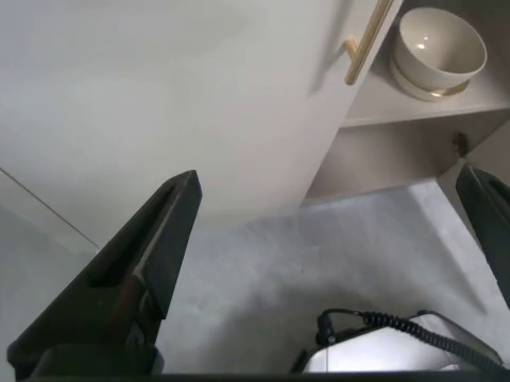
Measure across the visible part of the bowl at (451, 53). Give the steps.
Physical size: about 15.1 cm
Endpoints: (396, 39), (485, 63)
Size in the image = sqrt((485 - 396)^2 + (63 - 39)^2) = 92 px
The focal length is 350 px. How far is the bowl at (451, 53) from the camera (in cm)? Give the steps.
Distance from the camera = focal length * physical size / size in the image = 350 * 15.1 / 92 = 57.4 cm
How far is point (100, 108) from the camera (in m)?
0.321
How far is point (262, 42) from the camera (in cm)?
30.9
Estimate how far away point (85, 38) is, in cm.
25.2
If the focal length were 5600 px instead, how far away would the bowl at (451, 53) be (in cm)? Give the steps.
Distance from the camera = focal length * physical size / size in the image = 5600 * 15.1 / 92 = 919.1 cm
